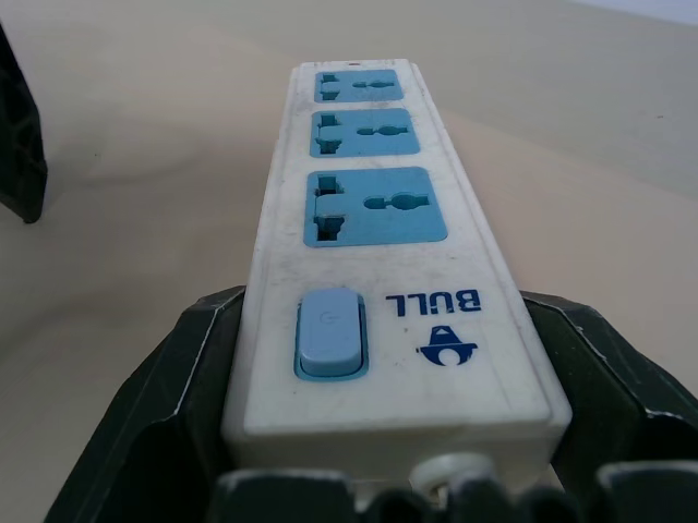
Find the power strip and give the pixel. If it isn't there, say unknown.
=> x=375, y=252
Find the blue-grey switch and give the pixel. If it isn't there, say unknown.
=> x=331, y=330
